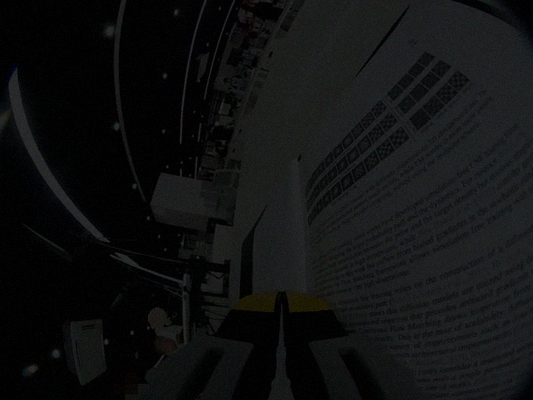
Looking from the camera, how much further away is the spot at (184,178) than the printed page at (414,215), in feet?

Around 14.7 ft

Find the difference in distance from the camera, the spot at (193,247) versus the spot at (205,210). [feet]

Around 3.7 ft

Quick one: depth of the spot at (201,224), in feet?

Around 14.7 ft

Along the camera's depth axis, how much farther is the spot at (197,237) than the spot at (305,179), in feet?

Around 16.0 ft

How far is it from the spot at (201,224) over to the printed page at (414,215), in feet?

Around 15.6 ft

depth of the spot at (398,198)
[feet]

Around 0.2 ft

